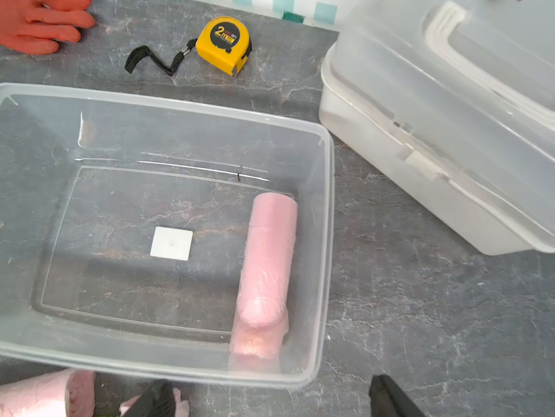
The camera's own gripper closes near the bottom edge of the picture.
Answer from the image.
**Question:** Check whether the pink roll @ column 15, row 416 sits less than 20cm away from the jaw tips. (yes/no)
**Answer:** No.

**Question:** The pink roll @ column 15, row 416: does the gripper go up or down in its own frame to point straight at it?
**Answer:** Down.

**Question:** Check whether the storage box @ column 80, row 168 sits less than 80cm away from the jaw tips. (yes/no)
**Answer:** Yes.

